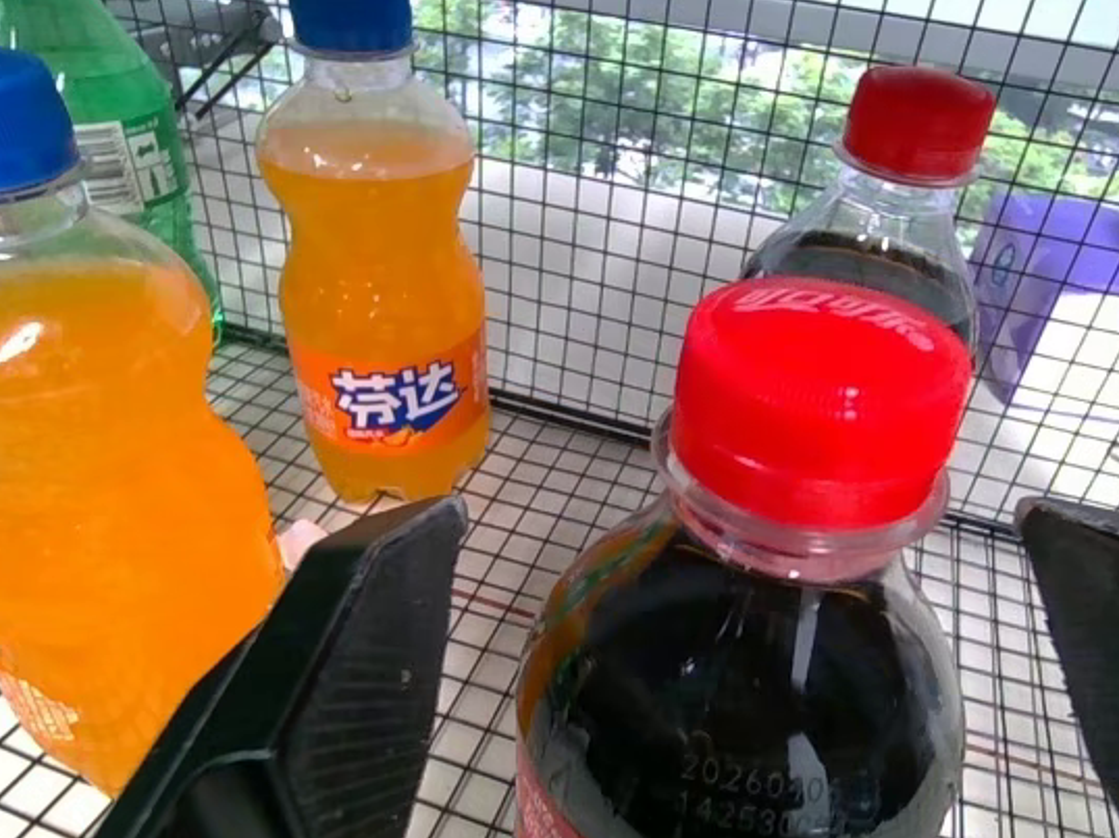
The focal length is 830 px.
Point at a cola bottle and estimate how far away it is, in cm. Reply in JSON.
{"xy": [739, 716], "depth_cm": 9.1}
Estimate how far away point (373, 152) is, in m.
0.225
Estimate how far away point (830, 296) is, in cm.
9.2
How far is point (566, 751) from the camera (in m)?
0.101
